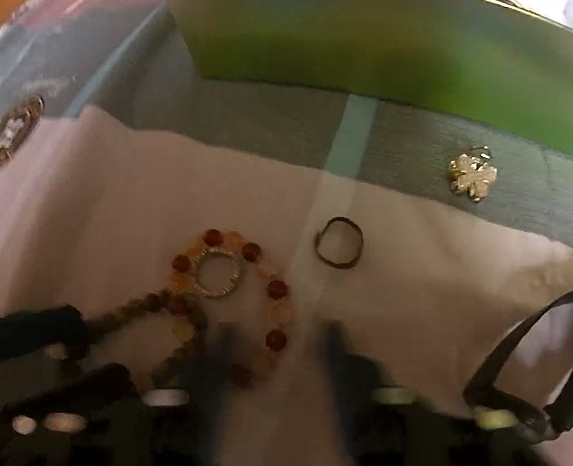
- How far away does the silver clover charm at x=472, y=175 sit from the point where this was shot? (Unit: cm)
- 13 cm, roughly.
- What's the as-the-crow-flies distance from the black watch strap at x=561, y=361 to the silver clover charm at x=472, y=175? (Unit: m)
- The distance is about 0.09 m.
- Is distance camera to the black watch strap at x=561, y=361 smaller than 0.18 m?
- Yes
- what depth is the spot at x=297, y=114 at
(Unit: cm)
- About 17 cm.
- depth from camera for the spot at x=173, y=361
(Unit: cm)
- Somewhere near 12 cm.
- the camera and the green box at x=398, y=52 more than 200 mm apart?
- No
